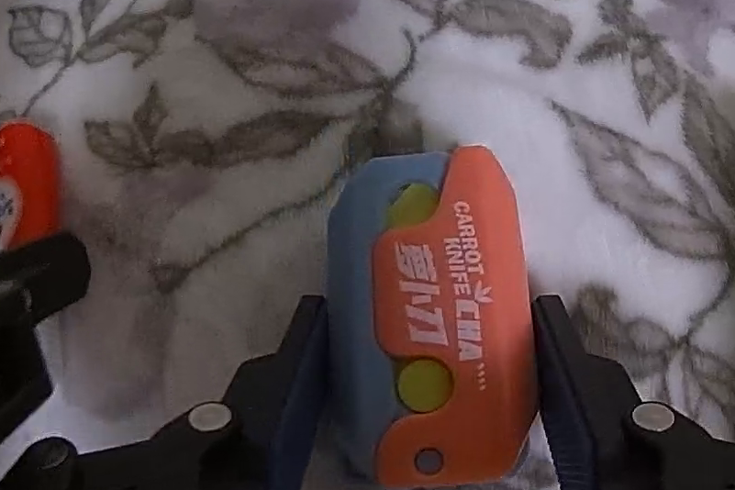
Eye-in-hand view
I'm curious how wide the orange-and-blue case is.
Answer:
Around 3.9 centimetres.
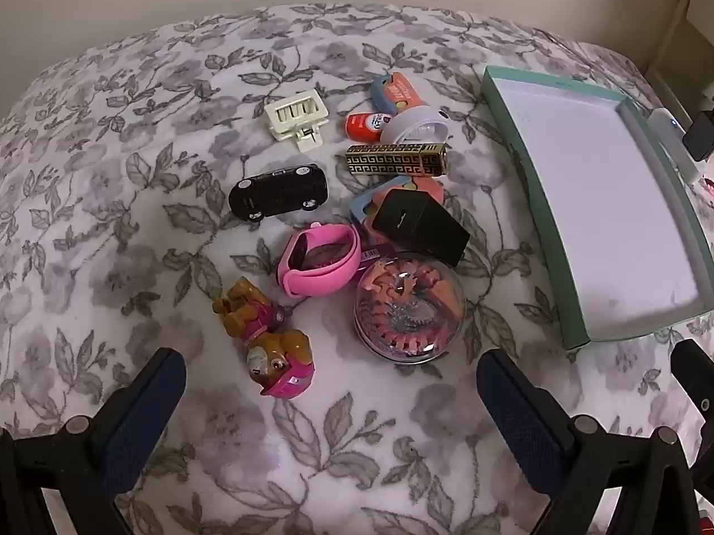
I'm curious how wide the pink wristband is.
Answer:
Around 4.9 centimetres.
